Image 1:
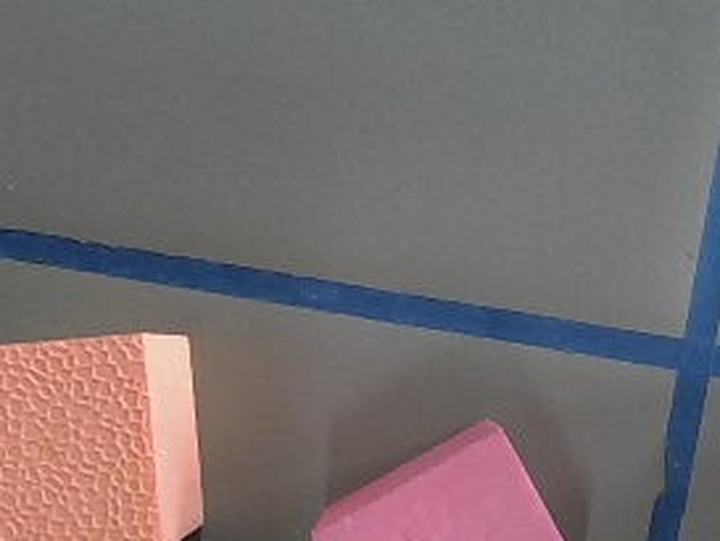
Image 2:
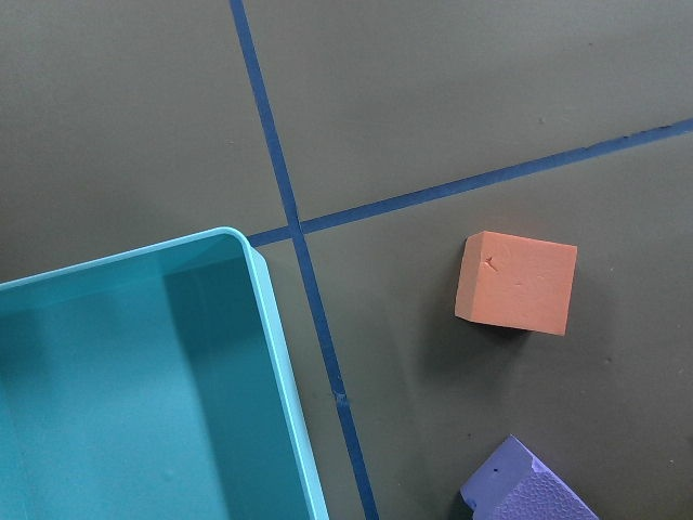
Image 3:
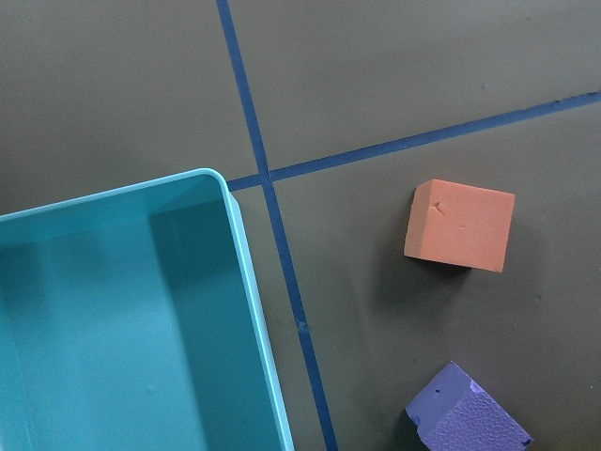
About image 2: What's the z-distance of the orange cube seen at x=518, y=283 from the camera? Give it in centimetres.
33.3 cm

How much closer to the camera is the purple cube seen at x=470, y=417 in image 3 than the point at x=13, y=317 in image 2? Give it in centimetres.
6.3 cm

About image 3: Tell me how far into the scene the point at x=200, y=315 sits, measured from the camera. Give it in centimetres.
38.4 cm

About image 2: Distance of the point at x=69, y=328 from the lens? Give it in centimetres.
39.0 cm

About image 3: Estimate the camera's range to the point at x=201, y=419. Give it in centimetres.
38.4 cm

